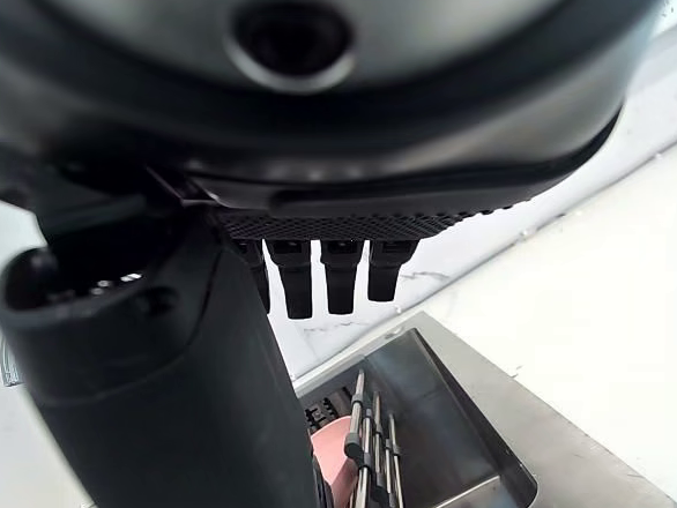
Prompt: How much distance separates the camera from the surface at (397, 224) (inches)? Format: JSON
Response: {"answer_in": 3.4}

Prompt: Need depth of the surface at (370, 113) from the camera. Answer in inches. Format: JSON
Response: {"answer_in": 2.0}

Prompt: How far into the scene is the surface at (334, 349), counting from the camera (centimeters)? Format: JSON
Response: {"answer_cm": 62.6}

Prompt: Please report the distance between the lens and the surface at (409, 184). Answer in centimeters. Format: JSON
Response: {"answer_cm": 6.2}

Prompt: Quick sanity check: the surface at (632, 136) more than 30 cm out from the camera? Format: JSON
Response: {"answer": true}

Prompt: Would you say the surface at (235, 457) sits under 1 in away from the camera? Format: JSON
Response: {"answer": false}

